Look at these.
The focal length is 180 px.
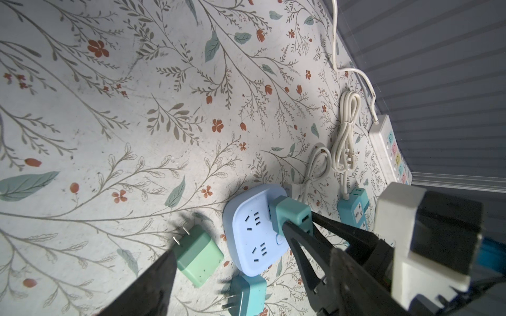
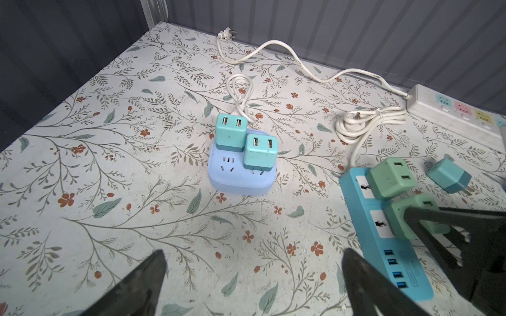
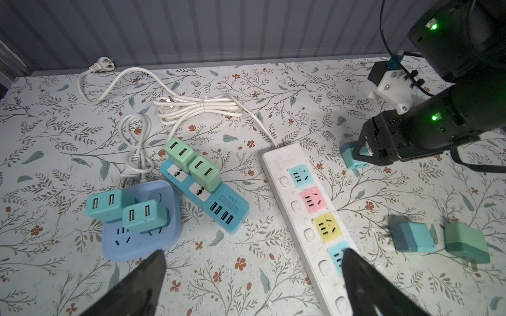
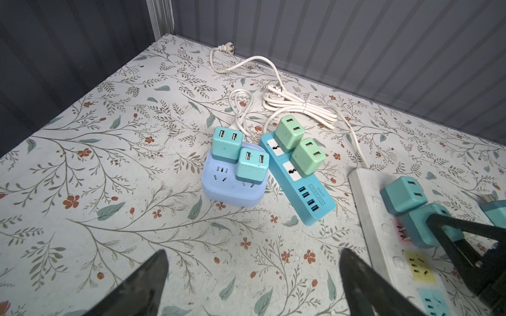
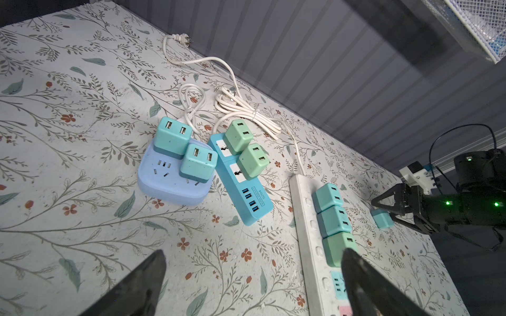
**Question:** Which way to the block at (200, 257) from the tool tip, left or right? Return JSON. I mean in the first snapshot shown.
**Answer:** {"value": "left"}

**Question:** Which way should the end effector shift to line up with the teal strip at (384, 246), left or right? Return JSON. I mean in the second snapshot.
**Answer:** {"value": "right"}

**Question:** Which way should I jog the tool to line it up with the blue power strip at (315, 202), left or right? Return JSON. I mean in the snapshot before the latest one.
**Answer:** {"value": "right"}

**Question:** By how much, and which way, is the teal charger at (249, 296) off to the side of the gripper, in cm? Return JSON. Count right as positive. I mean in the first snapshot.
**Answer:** {"right_cm": -0.3}

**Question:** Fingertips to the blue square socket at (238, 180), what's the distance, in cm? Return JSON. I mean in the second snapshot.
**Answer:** {"value_cm": 14.9}

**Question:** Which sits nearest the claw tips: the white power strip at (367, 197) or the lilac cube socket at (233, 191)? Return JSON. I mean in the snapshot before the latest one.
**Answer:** {"value": "lilac cube socket"}

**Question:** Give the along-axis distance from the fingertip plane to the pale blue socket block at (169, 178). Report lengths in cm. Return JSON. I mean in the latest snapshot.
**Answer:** {"value_cm": 14.4}

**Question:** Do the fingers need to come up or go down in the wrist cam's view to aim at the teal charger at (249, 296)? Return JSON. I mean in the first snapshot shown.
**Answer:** {"value": "down"}

